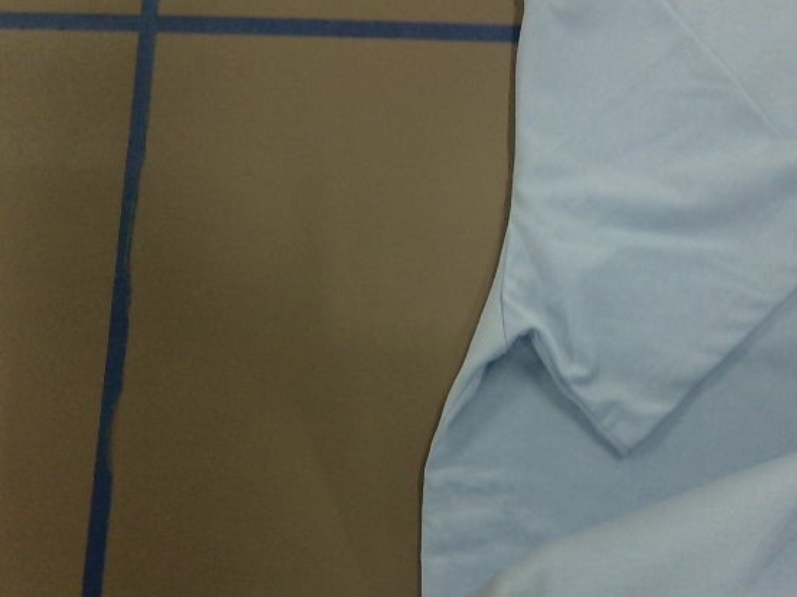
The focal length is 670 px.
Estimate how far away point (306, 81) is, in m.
0.361
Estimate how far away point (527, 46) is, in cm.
35.9
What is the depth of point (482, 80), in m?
0.359
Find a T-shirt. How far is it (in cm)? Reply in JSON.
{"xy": [696, 320], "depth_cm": 34.2}
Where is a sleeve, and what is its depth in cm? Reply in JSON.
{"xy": [670, 215], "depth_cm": 34.8}
